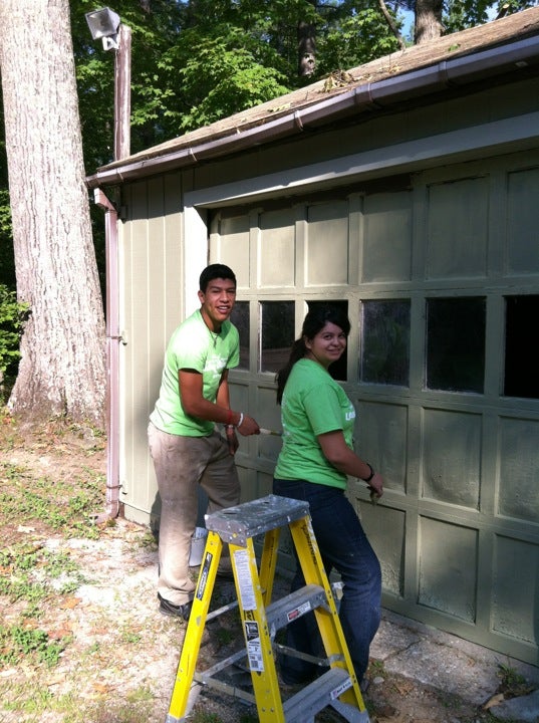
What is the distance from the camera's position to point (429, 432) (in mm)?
3559

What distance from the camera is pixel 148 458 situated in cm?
532

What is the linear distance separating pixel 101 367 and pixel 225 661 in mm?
6326

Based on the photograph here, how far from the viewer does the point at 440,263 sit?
138 inches

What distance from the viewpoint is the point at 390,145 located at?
354 centimetres

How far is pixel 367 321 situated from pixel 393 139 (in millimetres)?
1048

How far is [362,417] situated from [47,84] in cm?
670

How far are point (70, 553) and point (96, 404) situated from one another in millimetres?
3667

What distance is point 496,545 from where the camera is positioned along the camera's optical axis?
10.7ft

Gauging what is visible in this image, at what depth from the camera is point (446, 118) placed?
329 centimetres

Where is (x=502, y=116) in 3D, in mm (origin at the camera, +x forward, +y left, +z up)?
(3064, -1104, 1159)

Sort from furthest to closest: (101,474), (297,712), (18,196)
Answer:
(18,196), (101,474), (297,712)

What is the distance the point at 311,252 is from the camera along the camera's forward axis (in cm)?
419

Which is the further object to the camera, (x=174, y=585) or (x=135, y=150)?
(x=135, y=150)

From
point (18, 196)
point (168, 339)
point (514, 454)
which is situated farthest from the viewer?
point (18, 196)

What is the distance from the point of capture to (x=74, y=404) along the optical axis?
8.14 meters

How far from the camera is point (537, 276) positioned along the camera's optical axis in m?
3.07

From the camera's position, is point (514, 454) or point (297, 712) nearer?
point (297, 712)

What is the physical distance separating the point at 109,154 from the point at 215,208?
541 inches

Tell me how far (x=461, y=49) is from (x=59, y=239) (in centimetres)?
623

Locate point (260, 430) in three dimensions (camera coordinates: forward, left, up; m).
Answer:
(3.43, 0.05, -0.37)

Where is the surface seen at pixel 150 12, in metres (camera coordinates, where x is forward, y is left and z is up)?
(17.61, 3.25, 9.50)

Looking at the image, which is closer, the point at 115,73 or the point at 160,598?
the point at 160,598
